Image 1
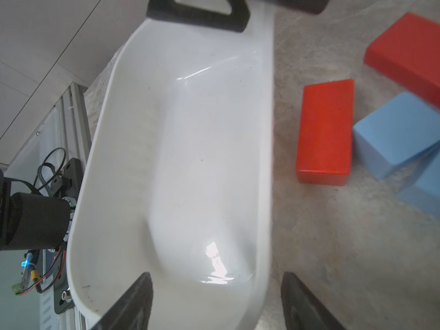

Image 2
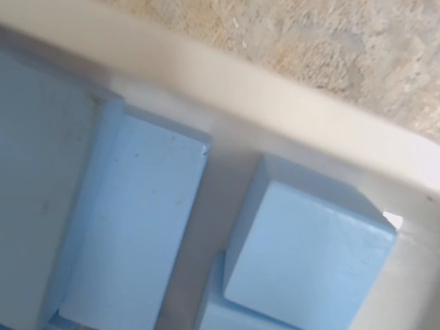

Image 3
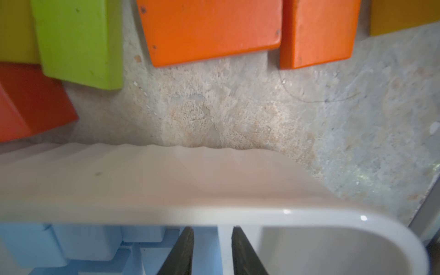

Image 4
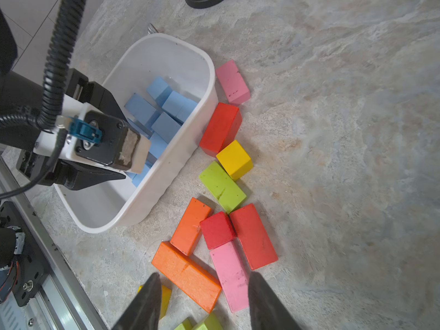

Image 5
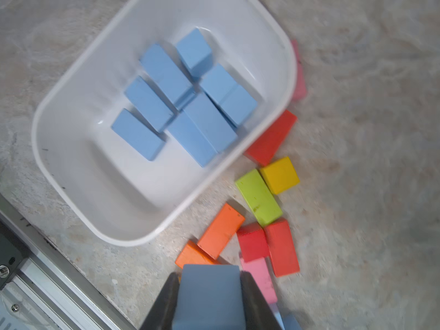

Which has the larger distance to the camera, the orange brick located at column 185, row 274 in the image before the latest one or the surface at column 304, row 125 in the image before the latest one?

surface at column 304, row 125 in the image before the latest one

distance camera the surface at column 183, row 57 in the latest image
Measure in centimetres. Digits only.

20.3

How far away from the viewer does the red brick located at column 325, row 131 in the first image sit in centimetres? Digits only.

12.0

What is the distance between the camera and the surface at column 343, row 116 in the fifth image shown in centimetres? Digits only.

23.9

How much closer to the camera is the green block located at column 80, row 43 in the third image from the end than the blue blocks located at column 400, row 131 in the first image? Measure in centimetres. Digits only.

3.5

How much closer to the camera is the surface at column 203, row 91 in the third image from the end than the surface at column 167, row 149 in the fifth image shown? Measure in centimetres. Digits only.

14.8

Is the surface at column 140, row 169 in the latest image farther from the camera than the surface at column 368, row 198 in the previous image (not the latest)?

Yes.

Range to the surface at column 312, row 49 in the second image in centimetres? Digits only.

10.0

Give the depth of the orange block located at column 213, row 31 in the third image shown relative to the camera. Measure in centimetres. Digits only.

6.9

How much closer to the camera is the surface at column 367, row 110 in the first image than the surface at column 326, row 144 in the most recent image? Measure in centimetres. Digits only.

9.8

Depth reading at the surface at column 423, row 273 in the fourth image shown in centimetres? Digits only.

17.2

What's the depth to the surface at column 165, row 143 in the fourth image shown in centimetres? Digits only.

25.0

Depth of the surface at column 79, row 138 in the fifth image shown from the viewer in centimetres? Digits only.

22.1

